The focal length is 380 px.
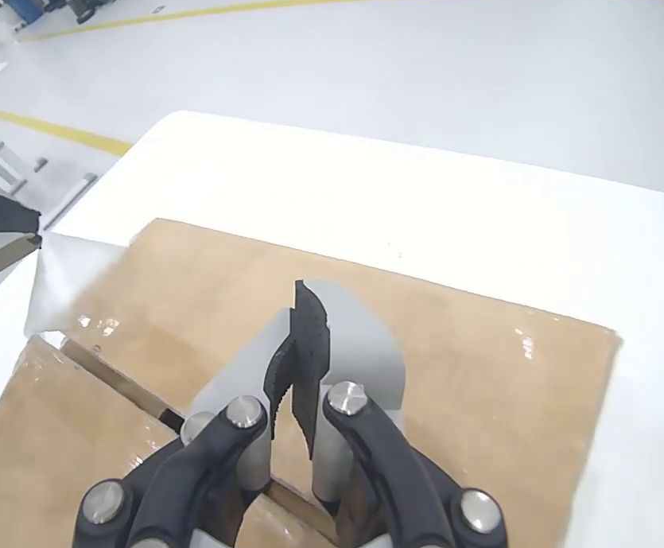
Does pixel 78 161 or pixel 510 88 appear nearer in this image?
pixel 510 88

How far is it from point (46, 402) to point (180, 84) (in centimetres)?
247.3

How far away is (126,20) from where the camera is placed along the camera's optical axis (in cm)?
334.7

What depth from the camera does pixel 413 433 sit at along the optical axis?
0.151 metres

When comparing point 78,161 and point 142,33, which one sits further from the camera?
point 142,33

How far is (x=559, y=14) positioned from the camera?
161.3 cm

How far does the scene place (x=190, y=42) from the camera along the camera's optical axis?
8.488ft

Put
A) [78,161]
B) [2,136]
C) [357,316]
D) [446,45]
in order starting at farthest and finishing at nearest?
[2,136] → [78,161] → [446,45] → [357,316]

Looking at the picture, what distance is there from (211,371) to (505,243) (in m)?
0.313

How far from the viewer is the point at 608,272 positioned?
339 millimetres

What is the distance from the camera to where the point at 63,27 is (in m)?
4.012

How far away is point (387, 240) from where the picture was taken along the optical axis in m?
0.434

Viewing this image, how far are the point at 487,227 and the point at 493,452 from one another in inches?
11.96

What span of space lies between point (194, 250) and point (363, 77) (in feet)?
5.682

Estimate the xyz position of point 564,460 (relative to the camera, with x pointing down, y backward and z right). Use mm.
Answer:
(66, -132, 82)

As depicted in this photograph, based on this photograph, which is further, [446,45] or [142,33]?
[142,33]

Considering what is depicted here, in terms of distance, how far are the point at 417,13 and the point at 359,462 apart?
229.1 cm

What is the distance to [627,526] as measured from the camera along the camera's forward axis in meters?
0.234

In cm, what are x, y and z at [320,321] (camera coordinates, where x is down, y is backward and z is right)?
(1.4, -10.5, -0.4)

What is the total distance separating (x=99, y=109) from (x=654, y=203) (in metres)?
2.931

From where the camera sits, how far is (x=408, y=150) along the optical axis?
501 millimetres

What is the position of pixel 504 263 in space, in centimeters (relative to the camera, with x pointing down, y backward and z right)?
(-0.9, -37.5, 16.1)

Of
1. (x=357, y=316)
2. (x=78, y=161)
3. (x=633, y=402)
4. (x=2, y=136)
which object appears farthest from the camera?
(x=2, y=136)
